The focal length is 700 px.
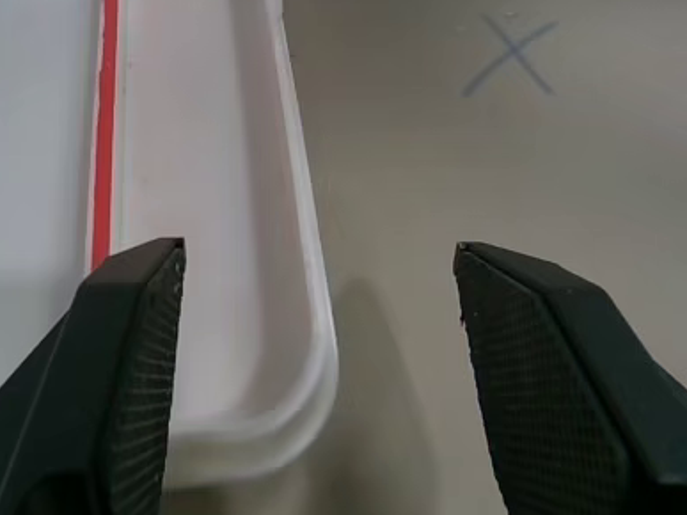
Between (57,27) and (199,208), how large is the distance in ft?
0.23

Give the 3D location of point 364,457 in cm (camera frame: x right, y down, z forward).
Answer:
(0.3, 3.3, 11.7)

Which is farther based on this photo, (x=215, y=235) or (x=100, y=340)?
(x=215, y=235)

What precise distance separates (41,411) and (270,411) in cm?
5.3

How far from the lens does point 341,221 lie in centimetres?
13.9

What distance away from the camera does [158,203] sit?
0.15 meters

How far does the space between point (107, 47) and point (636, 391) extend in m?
0.14

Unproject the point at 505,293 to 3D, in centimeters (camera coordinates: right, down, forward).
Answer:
(1.9, 0.4, 8.7)

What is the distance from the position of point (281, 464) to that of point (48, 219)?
7.3 cm

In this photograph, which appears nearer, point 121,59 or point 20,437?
point 20,437

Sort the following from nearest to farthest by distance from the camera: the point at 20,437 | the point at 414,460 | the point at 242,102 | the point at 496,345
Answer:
the point at 20,437 < the point at 496,345 < the point at 414,460 < the point at 242,102

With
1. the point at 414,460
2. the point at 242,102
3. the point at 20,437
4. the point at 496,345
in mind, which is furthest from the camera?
the point at 242,102

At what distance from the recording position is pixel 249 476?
0.11 m

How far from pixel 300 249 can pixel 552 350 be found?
6.3 cm

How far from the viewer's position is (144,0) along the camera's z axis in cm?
17.6

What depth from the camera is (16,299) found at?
13.4 centimetres

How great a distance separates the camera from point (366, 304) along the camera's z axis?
5.09 inches

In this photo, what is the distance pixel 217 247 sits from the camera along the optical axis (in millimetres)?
140

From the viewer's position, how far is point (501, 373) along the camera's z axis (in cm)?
9.0

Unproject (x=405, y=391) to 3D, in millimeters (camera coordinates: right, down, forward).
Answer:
(10, 22, 121)

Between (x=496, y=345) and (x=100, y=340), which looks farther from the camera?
(x=496, y=345)

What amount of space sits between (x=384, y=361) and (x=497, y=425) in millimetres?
33

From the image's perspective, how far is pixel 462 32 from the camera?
0.17m
